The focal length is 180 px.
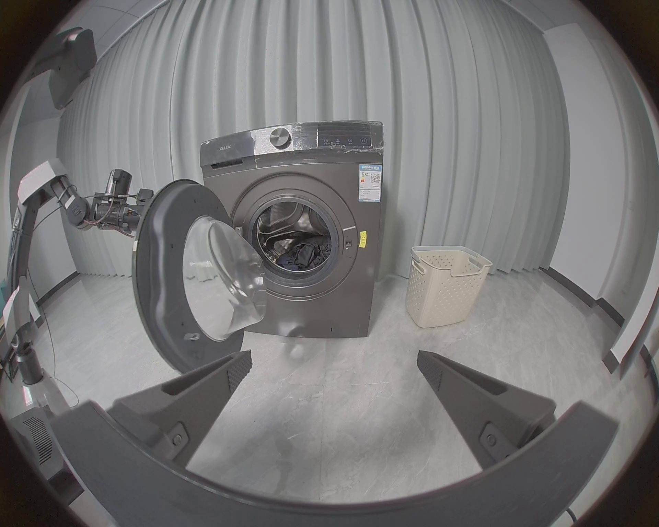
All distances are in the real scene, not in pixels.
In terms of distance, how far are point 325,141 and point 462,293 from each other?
2.807ft

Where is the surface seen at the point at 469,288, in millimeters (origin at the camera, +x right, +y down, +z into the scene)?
(666, 120, 714)

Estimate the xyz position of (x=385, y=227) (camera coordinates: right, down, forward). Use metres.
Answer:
(0.347, -0.221, 1.075)

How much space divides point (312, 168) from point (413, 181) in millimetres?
797

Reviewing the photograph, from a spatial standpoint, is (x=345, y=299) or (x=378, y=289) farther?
(x=378, y=289)

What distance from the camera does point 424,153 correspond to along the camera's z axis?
0.888 m

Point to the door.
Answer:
[158, 274]

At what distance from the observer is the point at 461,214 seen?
1.045 meters

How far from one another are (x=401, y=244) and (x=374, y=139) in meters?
0.859

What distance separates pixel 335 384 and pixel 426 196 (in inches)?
44.91

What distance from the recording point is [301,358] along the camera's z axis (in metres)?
0.699

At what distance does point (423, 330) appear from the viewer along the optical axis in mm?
802

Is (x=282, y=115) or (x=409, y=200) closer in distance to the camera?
(x=282, y=115)

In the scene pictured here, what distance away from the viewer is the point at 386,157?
90.5 centimetres

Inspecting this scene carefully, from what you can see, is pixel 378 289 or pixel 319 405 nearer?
pixel 319 405

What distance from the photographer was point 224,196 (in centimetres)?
52.8

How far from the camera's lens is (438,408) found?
0.452 m

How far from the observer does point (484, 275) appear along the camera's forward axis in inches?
27.35
